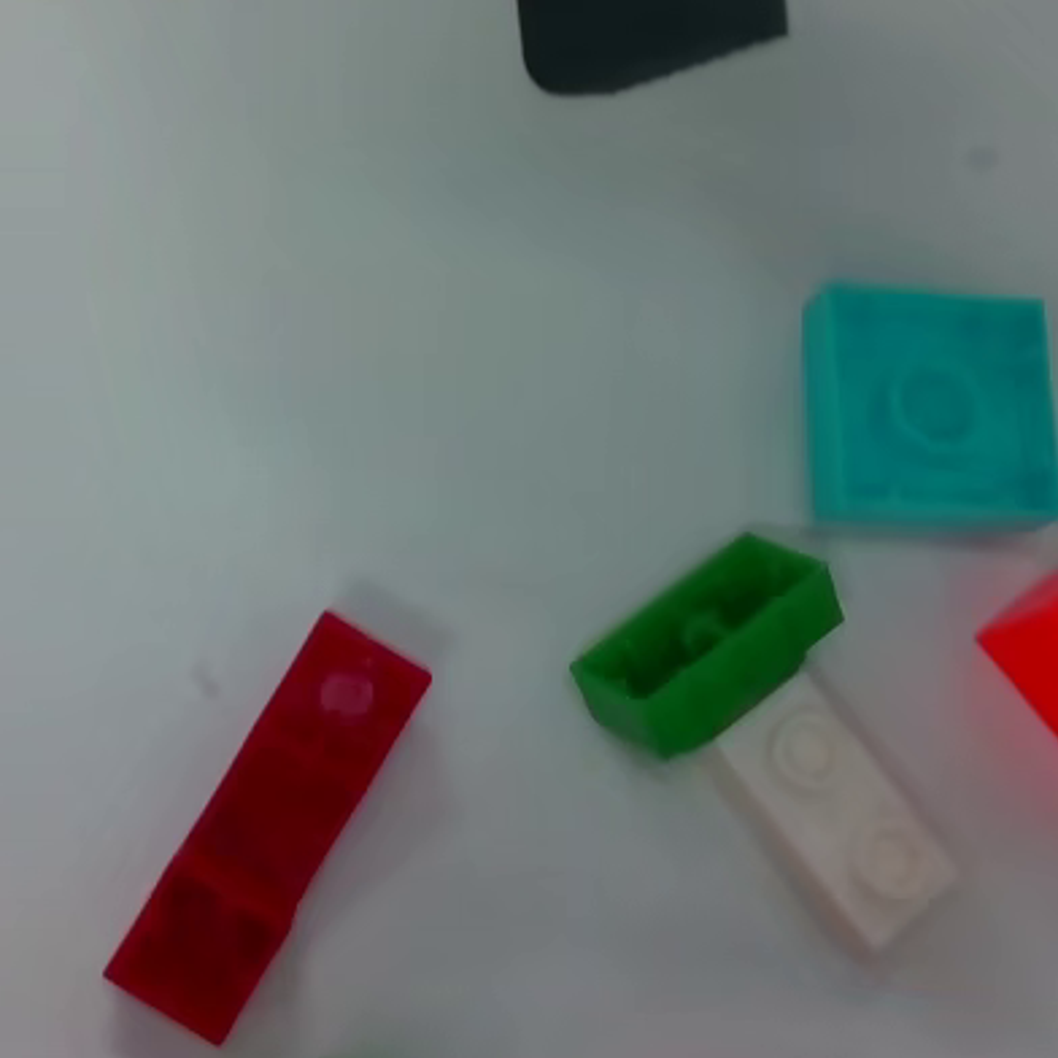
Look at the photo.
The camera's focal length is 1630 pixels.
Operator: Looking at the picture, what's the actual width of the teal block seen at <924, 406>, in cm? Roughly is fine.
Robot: 3 cm
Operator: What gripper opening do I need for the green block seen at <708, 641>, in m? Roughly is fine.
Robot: 0.02 m
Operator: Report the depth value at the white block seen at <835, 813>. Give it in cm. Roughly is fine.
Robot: 20 cm
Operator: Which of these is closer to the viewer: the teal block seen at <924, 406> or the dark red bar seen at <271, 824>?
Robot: the dark red bar
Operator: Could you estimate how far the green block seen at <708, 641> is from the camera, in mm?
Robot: 207 mm
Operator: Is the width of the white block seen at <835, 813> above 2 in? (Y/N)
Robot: N
